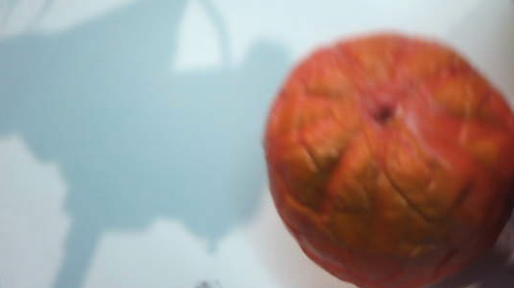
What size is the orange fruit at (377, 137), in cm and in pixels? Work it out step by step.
True span ≈ 6.8 cm
Opposite edges: (316, 49), (466, 264)
Span in pixels = sqrt((466 - 316)^2 + (264 - 49)^2) = 262 px
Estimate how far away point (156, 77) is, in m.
0.242
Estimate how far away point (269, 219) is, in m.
0.186
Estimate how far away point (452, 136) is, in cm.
9.8
